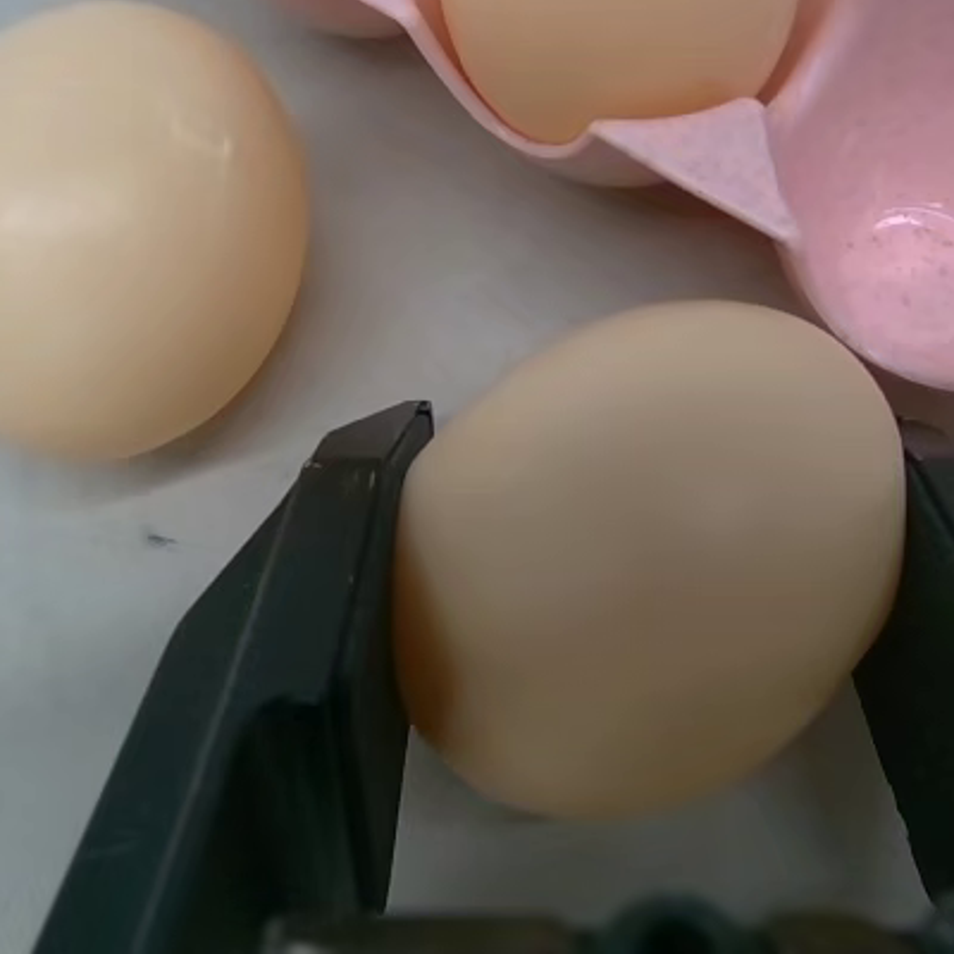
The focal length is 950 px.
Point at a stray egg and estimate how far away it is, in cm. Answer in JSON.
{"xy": [649, 537], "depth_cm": 7.1}
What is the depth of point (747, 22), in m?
0.08
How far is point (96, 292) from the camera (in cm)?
8.1
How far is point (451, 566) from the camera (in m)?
0.07
